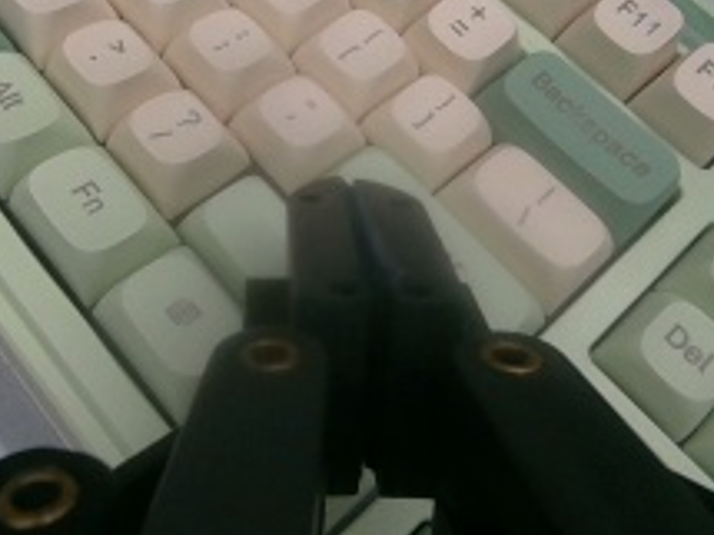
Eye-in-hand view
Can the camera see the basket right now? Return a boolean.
False

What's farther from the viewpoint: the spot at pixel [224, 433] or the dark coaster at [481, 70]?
No dark coaster in view.

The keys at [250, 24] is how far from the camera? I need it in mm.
126

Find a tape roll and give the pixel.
Not in view.

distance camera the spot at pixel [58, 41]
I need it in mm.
118

